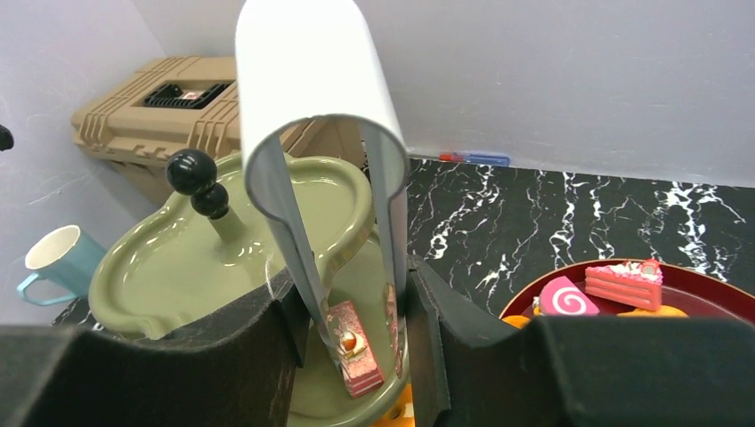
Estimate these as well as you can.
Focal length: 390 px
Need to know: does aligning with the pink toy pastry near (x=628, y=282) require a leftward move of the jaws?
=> no
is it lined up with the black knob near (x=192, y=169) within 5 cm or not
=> no
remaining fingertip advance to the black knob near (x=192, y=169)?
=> roughly 8.6 cm
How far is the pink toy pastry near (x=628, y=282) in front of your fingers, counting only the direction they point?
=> roughly 12.0 cm
